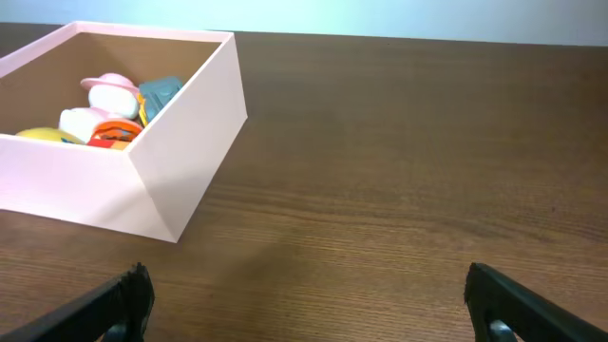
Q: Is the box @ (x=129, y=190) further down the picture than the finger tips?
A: No.
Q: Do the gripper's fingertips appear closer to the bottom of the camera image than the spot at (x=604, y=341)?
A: No.
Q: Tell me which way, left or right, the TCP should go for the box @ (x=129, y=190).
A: The box? left.
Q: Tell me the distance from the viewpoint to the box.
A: Roughly 0.213 meters from the viewpoint.
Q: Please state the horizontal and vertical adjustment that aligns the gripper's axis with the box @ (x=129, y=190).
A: Move the gripper 0.120 meters left and 0.030 meters down.
